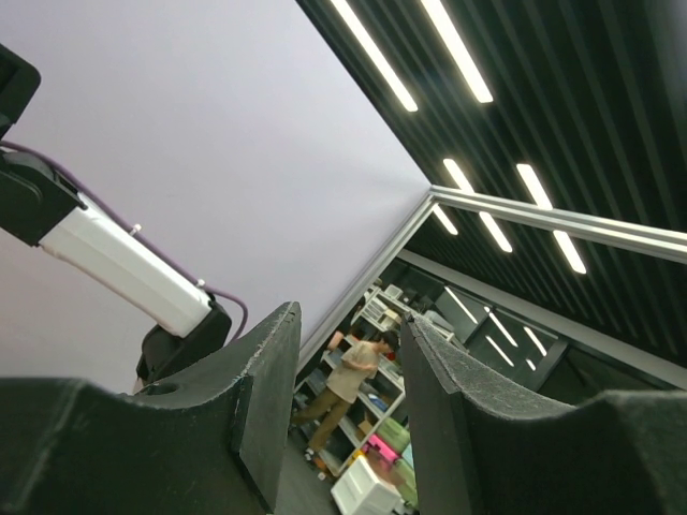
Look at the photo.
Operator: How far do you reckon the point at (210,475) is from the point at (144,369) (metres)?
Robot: 0.520 metres
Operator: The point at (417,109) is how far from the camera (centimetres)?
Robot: 314.2 centimetres
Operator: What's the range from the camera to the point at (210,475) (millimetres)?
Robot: 62 millimetres
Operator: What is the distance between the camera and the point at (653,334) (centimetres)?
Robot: 334.9 centimetres
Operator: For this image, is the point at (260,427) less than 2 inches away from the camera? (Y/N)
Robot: N
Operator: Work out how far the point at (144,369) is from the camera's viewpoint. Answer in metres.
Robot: 0.515 metres
